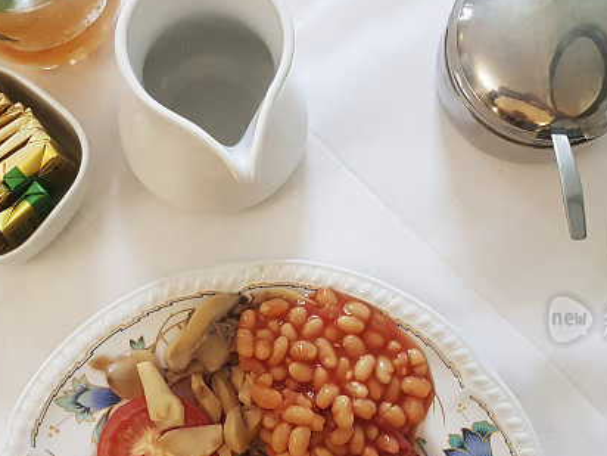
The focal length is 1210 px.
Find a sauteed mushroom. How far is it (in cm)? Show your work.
Pixel: (201, 331)
Edge pixels: (170, 368), (232, 294)
Apparent size = sqrt((232 - 170)^2 + (368 - 294)^2) = 97 px
Physical size: about 4.4 cm
Distance from the camera = focal length * physical size / apparent size = 1210 * 4.4 / 97 = 54.9 cm
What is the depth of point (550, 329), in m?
0.582
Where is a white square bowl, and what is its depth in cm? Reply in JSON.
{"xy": [50, 123], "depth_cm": 57.2}
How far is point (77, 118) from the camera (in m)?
0.594
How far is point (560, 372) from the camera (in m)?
0.580
